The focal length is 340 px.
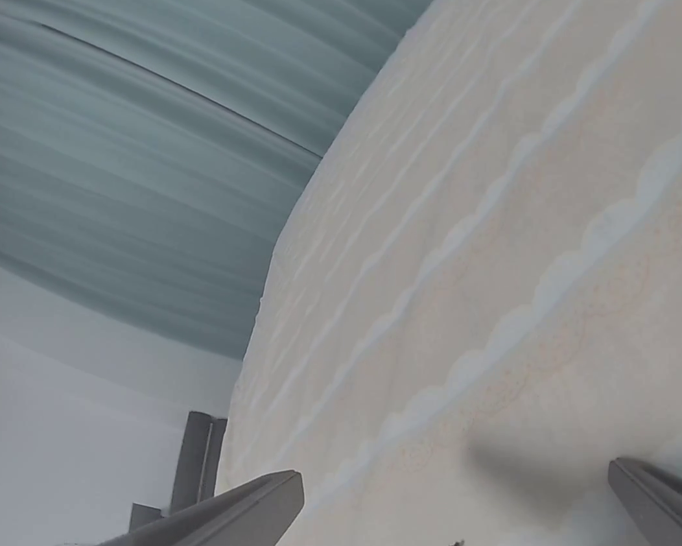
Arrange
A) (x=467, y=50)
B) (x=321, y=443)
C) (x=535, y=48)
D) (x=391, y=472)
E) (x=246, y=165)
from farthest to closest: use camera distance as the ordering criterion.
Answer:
(x=246, y=165), (x=467, y=50), (x=321, y=443), (x=535, y=48), (x=391, y=472)

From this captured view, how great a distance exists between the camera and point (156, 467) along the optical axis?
2024mm

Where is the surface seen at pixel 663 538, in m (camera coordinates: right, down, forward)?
(0.063, 0.056, 0.035)

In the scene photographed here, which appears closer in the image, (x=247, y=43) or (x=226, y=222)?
(x=247, y=43)

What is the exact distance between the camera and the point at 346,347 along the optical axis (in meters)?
0.265

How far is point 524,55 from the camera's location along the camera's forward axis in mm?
194

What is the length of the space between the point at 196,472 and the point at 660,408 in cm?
235.9

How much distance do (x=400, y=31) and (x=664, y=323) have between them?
1.414 meters

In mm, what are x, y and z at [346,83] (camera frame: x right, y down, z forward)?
(-12, -742, 1271)

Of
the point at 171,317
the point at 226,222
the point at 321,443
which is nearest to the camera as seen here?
the point at 321,443

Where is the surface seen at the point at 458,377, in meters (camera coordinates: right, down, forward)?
(0.049, 0.045, 0.133)

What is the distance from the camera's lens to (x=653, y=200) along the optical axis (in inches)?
3.04

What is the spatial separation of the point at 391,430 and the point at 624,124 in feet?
0.599

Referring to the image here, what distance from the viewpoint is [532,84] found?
0.171m

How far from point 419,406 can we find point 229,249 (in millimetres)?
1780

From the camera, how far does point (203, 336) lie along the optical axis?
89.52 inches

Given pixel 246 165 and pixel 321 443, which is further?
pixel 246 165

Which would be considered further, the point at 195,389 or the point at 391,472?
the point at 195,389

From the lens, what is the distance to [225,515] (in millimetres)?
64

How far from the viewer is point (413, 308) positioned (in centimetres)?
19.2

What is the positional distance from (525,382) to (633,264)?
2.15 inches

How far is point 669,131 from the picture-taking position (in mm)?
77

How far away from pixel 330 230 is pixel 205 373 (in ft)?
7.065
